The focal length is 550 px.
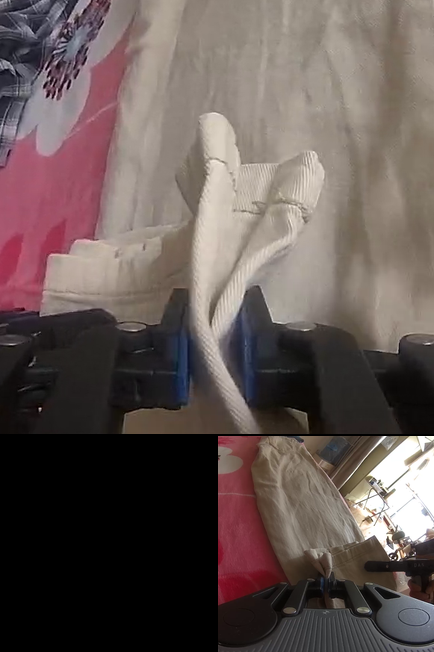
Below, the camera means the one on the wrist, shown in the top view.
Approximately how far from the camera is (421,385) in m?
0.077

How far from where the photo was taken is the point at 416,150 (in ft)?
0.508

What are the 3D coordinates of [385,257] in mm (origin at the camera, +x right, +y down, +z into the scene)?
(47, 12, 152)

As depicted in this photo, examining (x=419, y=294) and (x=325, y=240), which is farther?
(x=325, y=240)

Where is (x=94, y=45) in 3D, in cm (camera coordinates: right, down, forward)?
(-11.2, -15.5, 48.3)

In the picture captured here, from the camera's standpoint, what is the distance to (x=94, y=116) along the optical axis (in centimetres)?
41.2

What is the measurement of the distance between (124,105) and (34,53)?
33.3 cm

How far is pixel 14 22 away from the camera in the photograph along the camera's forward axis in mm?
602

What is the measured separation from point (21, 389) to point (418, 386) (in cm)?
6.0

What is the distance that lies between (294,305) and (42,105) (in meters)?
0.447

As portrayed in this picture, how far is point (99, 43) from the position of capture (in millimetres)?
472

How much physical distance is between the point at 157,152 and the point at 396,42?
147mm

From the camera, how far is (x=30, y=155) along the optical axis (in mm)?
511

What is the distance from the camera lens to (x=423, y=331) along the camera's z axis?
0.442 ft

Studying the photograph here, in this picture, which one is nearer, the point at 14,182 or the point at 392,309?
the point at 392,309

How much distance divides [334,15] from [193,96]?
0.300 feet

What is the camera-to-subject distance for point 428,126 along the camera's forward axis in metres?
0.154

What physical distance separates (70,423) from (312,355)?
0.137 ft

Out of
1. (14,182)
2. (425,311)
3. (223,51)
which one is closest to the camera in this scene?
(425,311)

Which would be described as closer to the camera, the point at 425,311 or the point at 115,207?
the point at 425,311

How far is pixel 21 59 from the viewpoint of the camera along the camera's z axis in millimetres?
587

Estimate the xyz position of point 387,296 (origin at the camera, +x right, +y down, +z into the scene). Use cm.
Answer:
(4.6, 2.2, 14.7)

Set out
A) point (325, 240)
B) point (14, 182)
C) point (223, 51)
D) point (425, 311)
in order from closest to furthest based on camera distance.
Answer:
point (425, 311) → point (325, 240) → point (223, 51) → point (14, 182)
